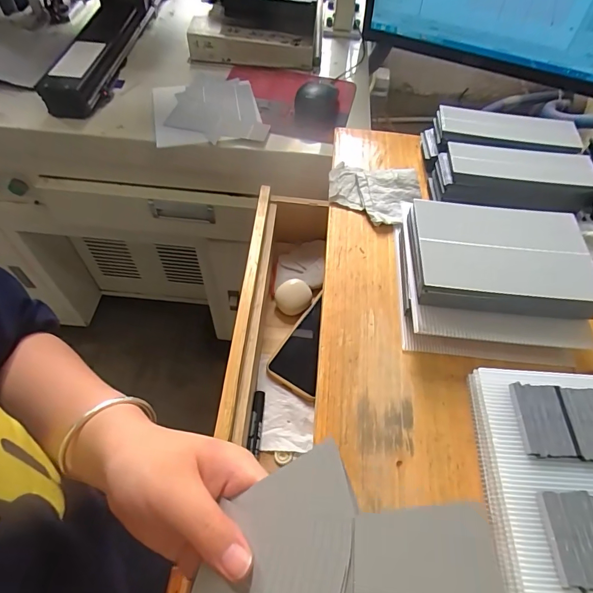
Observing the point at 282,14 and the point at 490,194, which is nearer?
the point at 490,194

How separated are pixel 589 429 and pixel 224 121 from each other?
598 millimetres

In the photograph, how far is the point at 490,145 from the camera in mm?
450

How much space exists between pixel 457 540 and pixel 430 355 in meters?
0.233

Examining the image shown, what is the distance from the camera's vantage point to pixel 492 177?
42.0cm

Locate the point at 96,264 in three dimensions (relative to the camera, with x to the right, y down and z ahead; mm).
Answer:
(-542, -87, 1088)

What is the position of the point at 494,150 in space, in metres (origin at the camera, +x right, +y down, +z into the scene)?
(0.218, -0.161, 0.446)

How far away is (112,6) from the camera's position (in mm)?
772

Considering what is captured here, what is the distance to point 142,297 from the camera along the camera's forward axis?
118.3cm

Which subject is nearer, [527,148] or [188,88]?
[527,148]

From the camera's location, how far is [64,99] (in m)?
0.598

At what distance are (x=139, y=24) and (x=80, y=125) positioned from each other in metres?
0.296

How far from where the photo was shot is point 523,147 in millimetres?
450

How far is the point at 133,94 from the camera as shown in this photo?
0.675 meters

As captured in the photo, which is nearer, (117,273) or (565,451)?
(565,451)

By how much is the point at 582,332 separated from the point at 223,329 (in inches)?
33.33

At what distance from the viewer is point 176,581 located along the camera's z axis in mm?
315

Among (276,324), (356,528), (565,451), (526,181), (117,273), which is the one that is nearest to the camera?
(356,528)

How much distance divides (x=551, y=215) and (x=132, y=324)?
1.115 metres

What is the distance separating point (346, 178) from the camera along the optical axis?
48.2 cm

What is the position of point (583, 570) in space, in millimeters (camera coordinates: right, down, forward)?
(174, 166, 245)

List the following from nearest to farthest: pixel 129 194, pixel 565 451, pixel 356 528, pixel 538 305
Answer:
pixel 356 528
pixel 565 451
pixel 538 305
pixel 129 194

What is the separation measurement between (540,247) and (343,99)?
0.486m
